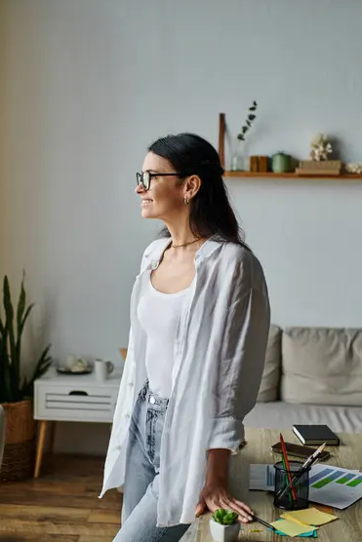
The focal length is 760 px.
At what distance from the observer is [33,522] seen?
3220 millimetres

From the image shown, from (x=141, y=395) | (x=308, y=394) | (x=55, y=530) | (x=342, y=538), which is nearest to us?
(x=342, y=538)

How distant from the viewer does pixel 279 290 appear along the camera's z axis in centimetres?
405

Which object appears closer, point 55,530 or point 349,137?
point 55,530

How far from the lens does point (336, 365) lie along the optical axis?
3.72 meters

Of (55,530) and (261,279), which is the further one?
(55,530)

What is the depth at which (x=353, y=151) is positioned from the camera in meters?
3.98

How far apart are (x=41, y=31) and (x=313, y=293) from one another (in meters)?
2.00

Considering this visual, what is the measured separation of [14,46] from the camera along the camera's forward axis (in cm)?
405

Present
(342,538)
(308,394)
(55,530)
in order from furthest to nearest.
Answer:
1. (308,394)
2. (55,530)
3. (342,538)

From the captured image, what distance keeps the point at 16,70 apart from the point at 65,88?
28 cm

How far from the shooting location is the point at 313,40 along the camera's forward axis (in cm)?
395

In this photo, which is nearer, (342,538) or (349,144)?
(342,538)

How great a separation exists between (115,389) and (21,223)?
3.52 feet

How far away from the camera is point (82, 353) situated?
412cm

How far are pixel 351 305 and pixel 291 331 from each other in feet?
1.35

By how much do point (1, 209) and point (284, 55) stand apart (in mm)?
1707

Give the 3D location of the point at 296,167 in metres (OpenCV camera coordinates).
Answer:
(0.60, -0.54, 3.96)

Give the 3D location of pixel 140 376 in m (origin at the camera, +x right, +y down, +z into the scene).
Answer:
(-0.10, 0.26, 1.85)

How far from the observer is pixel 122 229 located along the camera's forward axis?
4.07m

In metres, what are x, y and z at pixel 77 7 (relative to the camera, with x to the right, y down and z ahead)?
(-0.54, -1.39, 4.01)

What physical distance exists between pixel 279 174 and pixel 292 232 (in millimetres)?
332

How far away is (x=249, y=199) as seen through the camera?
13.2ft
